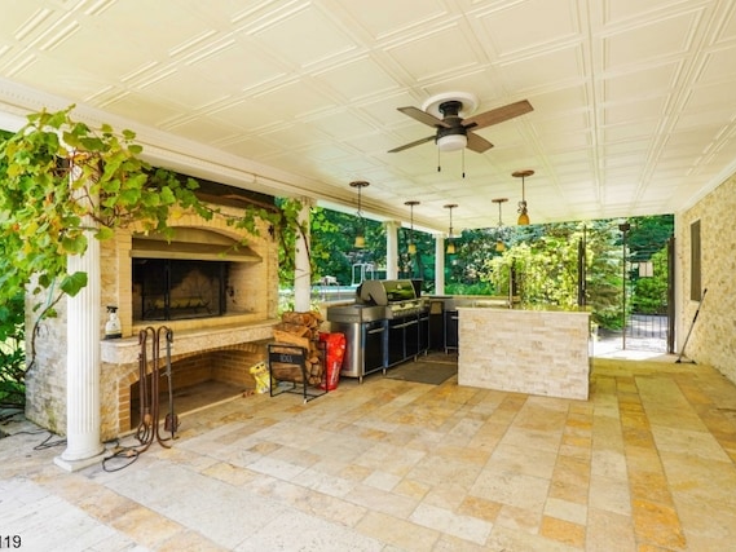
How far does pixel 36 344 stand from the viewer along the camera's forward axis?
3674mm

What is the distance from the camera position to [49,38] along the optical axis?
211 centimetres

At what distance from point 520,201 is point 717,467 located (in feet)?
15.2

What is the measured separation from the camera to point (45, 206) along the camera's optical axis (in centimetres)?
265

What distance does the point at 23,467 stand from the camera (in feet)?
9.39

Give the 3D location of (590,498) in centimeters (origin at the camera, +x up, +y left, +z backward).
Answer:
(-134, -135, -237)

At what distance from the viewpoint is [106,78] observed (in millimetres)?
2533

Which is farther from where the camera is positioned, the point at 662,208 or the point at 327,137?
the point at 662,208

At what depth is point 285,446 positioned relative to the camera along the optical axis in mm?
3157

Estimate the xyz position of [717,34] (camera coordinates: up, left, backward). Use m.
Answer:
(1.28, -1.85, -2.09)

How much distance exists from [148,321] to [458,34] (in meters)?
3.84

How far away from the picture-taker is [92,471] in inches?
111

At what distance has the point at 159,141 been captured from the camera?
3462mm

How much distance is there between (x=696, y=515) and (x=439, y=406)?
2.20m

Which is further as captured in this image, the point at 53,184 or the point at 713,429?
the point at 713,429

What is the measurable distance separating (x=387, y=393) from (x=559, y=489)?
2331mm

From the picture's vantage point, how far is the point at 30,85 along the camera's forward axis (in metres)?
2.61

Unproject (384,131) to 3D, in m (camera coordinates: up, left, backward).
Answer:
(1.28, -0.15, -3.46)

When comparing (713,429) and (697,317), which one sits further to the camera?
(697,317)

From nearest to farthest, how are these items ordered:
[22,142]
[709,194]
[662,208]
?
[22,142], [709,194], [662,208]

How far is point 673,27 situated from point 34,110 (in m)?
3.99

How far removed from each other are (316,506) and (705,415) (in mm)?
3845

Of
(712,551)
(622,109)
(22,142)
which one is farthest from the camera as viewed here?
(622,109)
